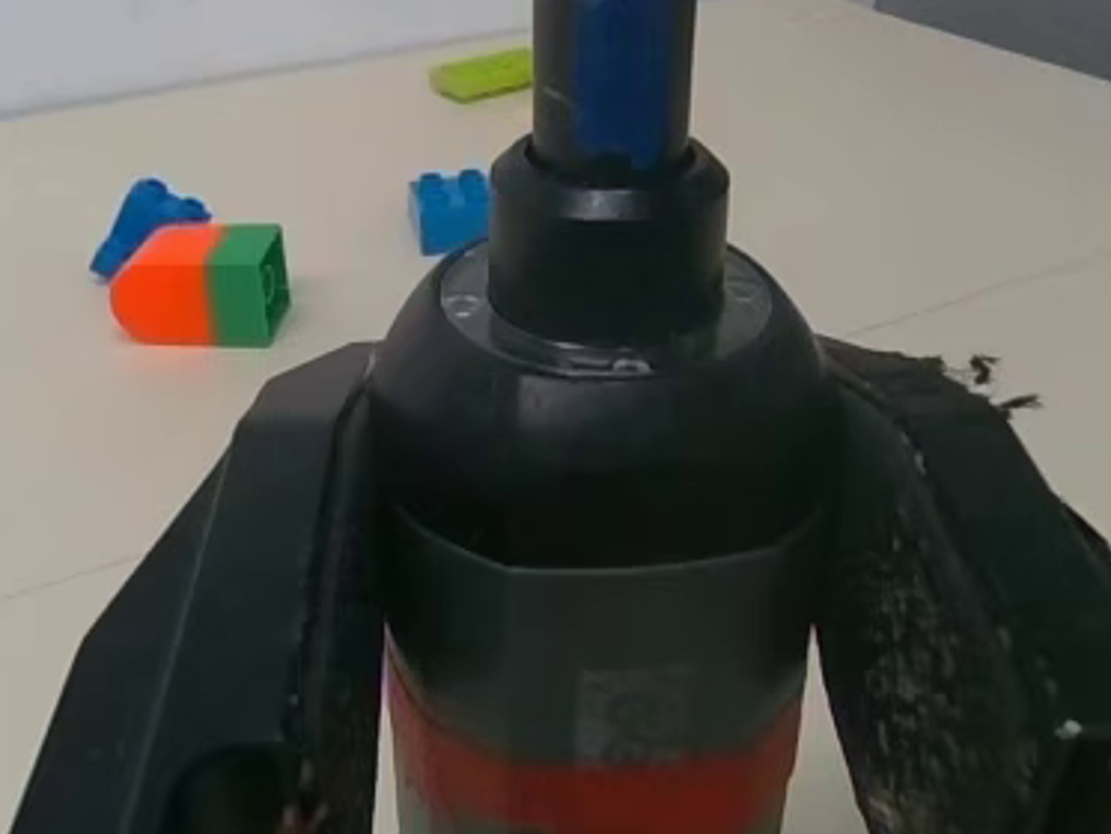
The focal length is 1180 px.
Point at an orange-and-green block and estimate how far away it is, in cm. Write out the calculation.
Position in the image: (201, 284)
Endpoints: (111, 284), (287, 284)
Size in pixels = 287 - 111 = 176 px
Actual size ≈ 5.6 cm
Distance from the camera = focal length * actual size / size in pixels = 1180 * 5.6 / 176 = 37.5 cm
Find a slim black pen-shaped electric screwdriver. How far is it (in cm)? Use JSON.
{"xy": [591, 531], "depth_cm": 7.3}
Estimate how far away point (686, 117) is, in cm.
7.7
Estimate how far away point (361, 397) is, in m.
0.084
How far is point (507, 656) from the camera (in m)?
0.077
